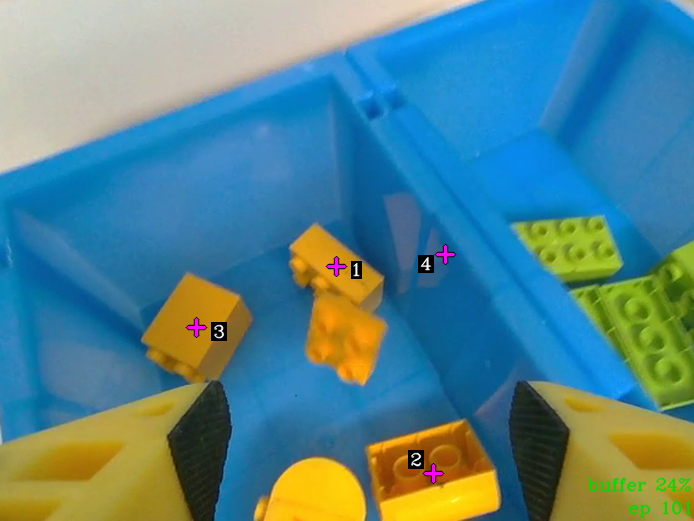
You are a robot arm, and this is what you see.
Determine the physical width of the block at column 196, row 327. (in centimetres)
4.2
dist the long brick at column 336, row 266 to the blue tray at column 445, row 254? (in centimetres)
8.1
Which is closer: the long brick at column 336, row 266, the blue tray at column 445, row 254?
blue tray
